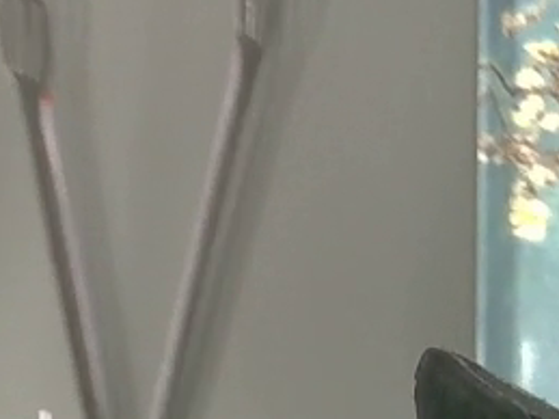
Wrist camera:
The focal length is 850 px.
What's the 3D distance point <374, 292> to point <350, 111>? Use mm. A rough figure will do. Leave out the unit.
80
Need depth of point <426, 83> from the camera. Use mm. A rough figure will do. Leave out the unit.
368
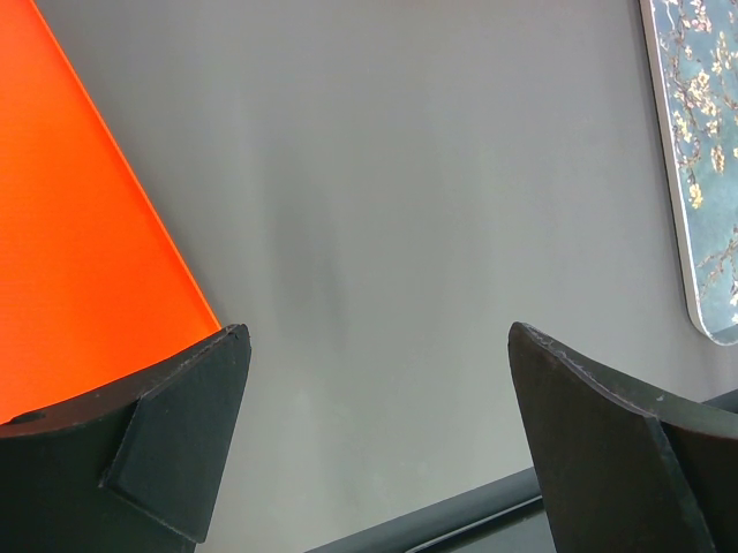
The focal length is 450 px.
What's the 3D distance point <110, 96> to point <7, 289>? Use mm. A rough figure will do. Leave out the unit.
127
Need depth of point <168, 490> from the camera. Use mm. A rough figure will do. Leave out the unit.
94
